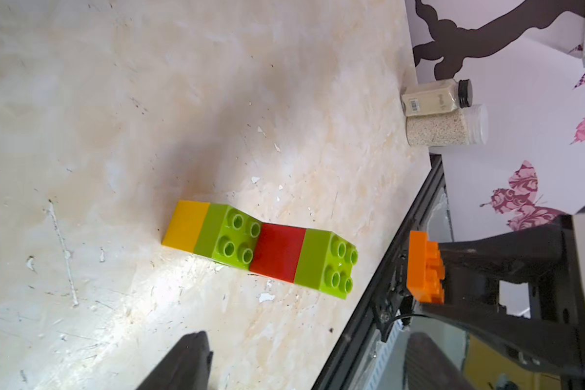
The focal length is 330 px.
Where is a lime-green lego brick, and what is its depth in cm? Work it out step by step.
Location: (329, 256)
Endpoints: (300, 256), (351, 269)
Apparent span = sqrt((351 - 300)^2 + (269 - 256)^2) = 53 px
Actual span ≈ 3.3 cm
Depth = focal length * actual span / apparent span = 330 * 3.3 / 53 = 20.5 cm
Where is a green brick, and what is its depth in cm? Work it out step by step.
Location: (228, 237)
Endpoints: (202, 226), (255, 245)
Apparent span = sqrt((255 - 202)^2 + (245 - 226)^2) = 56 px
Actual span ≈ 3.7 cm
Depth = focal length * actual span / apparent span = 330 * 3.7 / 56 = 21.8 cm
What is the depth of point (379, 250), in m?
0.504
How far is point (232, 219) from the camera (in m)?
0.202
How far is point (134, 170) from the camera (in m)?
0.214
